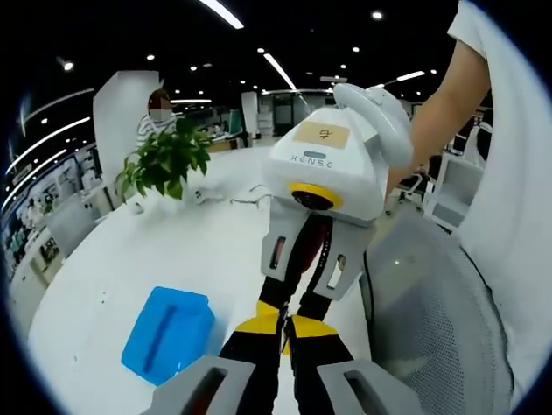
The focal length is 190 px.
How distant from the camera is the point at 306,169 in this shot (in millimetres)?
74

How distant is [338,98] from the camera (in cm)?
8.2

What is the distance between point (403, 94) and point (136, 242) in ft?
19.965

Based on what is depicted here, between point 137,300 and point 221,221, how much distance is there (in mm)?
332

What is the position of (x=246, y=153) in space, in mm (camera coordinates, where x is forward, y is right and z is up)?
(1394, -235, 423)

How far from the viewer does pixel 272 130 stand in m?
5.719

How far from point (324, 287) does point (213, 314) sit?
0.236 meters

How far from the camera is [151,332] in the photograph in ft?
0.687

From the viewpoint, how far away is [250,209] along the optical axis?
0.589 meters

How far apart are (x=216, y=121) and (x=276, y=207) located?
583.8 centimetres

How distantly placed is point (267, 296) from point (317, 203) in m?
0.090

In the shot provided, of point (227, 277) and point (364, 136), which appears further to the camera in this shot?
point (227, 277)

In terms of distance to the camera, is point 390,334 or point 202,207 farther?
point 202,207

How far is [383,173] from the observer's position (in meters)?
0.074

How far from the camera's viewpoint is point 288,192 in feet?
0.296

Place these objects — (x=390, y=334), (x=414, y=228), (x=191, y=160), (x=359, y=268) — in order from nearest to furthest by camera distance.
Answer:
1. (x=359, y=268)
2. (x=390, y=334)
3. (x=414, y=228)
4. (x=191, y=160)

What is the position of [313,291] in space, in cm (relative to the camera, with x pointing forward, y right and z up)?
(12.1, 2.7, -6.1)

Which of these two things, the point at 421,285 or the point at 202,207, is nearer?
the point at 421,285

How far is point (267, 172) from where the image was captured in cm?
8.5

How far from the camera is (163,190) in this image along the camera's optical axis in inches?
21.05

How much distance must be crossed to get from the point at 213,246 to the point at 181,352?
274 mm

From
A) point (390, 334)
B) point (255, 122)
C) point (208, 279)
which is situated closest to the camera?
point (390, 334)

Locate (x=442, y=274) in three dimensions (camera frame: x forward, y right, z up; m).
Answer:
(0.160, 0.223, -0.085)
